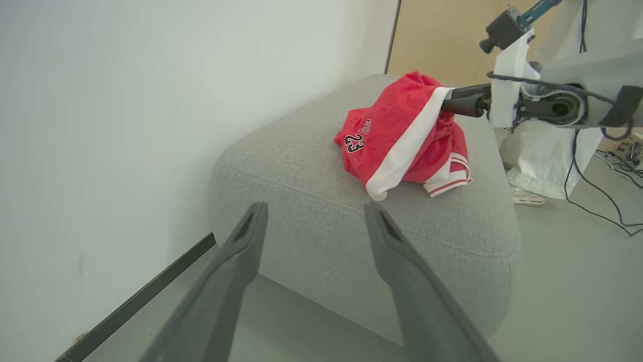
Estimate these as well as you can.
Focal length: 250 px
What distance separates the spot at pixel (186,243) from the clothing at (397,130)? Report lengths in centimeters. A rough figure will do. Just the number.
Answer: 55
What's the depth of the spot at pixel (354,46) in this frame? Report lengths in centimeters. A rough figure will do. Just the number.
Answer: 106
Could you estimate how far the spot at pixel (186,243) is from the camera? Report lengths in centimeters. A rough figure will do. Just the number.
Answer: 59
What's the z-distance of the clothing at (397,130) from the camera? Report lengths in centimeters. A rough figure will do. Just the number.
Answer: 32
How much larger is the depth of the spot at pixel (289,330) than that of the spot at pixel (419,319)? Report lengths in centimeters. A rough figure will do. Just the number.
Answer: 45
Is the spot at pixel (557,205) in front of the spot at pixel (186,124), as seen from the camera? True or false?
Answer: False
Depth to the spot at pixel (275,139), please. Report lengths in centimeters. A rough figure will do. Just the number.
Answer: 47
